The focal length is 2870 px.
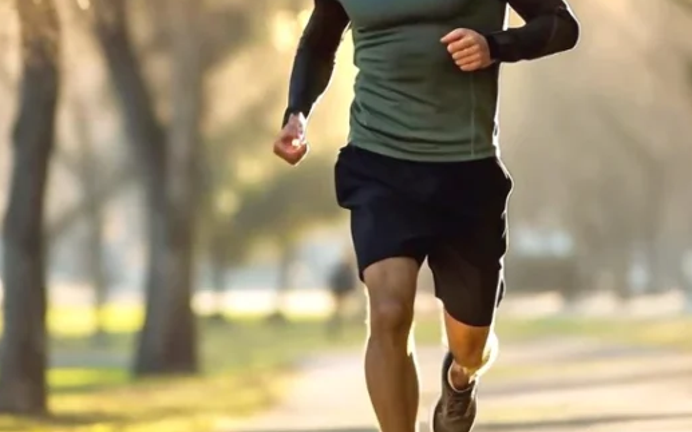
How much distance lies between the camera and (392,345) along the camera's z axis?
9.35 meters

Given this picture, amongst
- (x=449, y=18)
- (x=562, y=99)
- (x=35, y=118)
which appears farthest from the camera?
(x=562, y=99)

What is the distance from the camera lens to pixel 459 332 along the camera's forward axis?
9.82 meters

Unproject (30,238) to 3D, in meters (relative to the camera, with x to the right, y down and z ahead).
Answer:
(-2.77, 0.20, 25.16)

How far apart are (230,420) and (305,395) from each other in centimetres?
454

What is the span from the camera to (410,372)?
943cm

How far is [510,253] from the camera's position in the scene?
77750mm

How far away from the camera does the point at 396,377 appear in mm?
9380

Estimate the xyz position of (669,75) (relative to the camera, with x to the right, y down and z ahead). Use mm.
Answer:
(7344, -3186, 65056)

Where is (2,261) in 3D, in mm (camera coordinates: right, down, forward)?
(-3104, 411, 25886)

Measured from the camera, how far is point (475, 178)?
30.5 feet

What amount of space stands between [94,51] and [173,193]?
116 inches

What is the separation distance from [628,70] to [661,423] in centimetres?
5284

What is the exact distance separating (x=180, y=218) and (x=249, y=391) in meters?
5.60

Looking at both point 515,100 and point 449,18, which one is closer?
point 449,18

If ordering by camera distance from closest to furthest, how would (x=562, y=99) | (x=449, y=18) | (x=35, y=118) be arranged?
(x=449, y=18) < (x=35, y=118) < (x=562, y=99)

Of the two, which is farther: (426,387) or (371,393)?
(426,387)

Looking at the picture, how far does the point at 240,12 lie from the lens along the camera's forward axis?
116ft

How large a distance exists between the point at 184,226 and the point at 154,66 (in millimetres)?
7973

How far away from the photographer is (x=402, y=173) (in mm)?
9266

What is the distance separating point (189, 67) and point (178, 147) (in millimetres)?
1096

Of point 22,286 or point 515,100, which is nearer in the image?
point 22,286

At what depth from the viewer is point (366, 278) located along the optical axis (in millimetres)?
9389
